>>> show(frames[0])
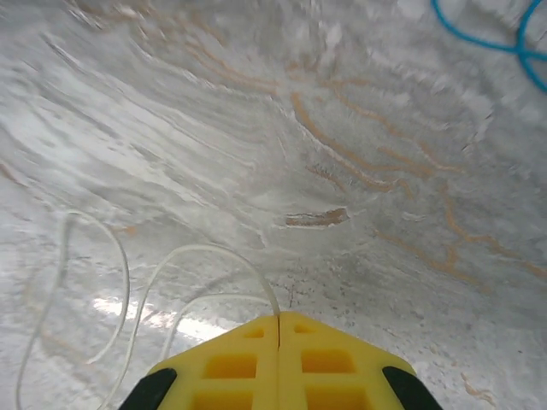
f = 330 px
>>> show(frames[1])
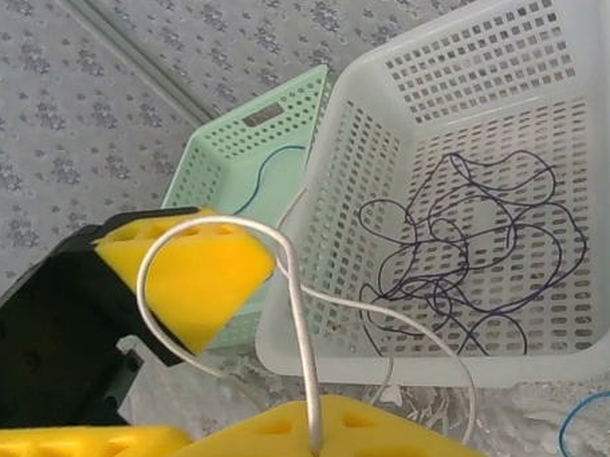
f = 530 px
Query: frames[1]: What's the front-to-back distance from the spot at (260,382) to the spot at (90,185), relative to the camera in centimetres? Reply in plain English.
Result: 32.3 centimeters farther.
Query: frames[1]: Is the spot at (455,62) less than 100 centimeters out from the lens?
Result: Yes.
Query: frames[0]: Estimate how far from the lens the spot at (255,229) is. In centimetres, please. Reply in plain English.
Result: Roughly 13.3 centimeters from the viewpoint.
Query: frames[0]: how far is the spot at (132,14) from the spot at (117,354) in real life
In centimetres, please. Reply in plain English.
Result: Estimated: 14.2 centimeters.
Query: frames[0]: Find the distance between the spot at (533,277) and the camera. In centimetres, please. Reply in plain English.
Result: The camera is 12.3 centimeters from the spot at (533,277).
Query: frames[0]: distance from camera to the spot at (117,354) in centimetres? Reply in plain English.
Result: Roughly 14.0 centimeters from the viewpoint.
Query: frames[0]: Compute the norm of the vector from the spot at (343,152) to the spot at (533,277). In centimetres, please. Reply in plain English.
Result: Straight line: 8.5 centimeters.
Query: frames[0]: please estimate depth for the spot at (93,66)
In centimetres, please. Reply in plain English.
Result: About 13.9 centimeters from the camera.
